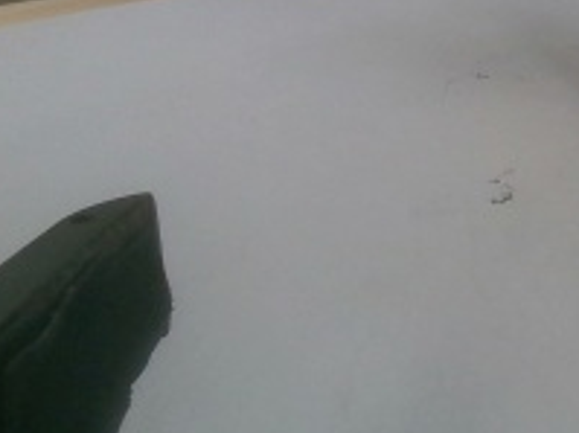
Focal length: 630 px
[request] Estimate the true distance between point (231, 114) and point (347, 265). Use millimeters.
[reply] 125 millimeters
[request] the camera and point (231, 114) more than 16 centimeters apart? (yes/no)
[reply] yes
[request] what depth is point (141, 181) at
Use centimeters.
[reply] 27.2 centimeters
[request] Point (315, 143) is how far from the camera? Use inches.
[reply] 11.7 inches
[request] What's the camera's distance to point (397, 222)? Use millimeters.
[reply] 247 millimeters
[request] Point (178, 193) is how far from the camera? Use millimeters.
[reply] 265 millimeters
